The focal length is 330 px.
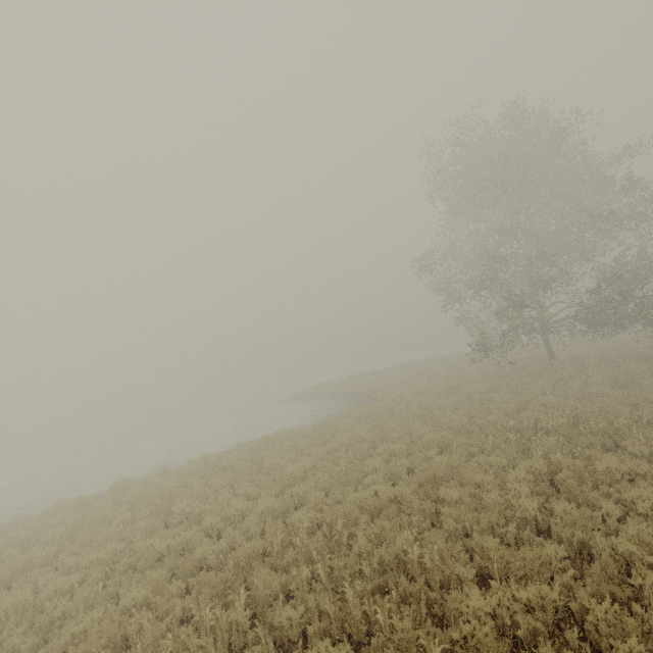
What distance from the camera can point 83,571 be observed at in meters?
8.67

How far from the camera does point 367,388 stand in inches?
1127

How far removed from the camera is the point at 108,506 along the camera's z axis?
41.3 feet

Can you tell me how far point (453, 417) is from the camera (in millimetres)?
15023

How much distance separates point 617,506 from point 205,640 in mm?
8686

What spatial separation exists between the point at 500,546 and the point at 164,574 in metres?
7.30

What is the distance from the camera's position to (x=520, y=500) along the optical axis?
7.36 metres

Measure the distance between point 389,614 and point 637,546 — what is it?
4285 millimetres

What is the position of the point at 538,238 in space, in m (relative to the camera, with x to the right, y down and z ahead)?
(12.75, -5.31, 19.66)

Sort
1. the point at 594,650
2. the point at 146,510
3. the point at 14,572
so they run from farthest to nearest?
the point at 146,510 → the point at 14,572 → the point at 594,650

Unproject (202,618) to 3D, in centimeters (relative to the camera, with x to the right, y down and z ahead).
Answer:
(-212, 500, 559)

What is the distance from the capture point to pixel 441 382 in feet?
80.4

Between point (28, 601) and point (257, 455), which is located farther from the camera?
point (257, 455)

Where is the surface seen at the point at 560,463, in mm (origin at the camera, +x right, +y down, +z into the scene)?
(6438, 3773, 8977)

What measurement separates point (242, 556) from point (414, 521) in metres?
4.05

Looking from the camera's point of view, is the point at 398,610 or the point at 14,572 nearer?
the point at 398,610

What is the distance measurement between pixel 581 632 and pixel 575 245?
2503cm

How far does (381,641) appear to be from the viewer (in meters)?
4.93

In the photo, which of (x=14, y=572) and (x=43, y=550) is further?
(x=43, y=550)

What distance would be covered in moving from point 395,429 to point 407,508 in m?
6.93

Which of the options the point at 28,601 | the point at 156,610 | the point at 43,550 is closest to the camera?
the point at 156,610
